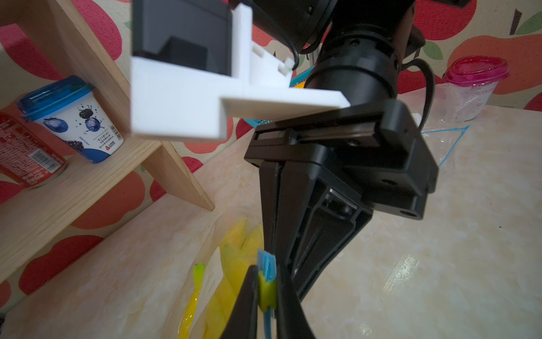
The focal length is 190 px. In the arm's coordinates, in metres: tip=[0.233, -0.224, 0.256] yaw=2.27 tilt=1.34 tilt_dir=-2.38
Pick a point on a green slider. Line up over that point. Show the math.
Green slider: at (266, 286)
Where the gripper would land: (267, 273)
Offset right in the image: about 0.004 m
Offset up in the image: about -0.011 m
Image right, in the arm's axes = (cos(yaw), sin(yaw)) = (cos(2.27), sin(2.27)) = (-0.644, 0.765)
Image up, in the arm's axes = (-sin(yaw), cos(yaw)) = (-0.765, -0.644)
Move = offset right * image right + offset up * image up = 0.004 * (-0.644, 0.765) + (-0.011) * (-0.765, -0.644) = (0.006, 0.010) m
Target = tip + move = (0.233, -0.224) + (0.006, 0.010) = (0.239, -0.214) m
Distance to move = sqrt(0.006^2 + 0.010^2) = 0.012 m
Lined up before moving (within 0.02 m)? 0.012 < 0.02, so yes
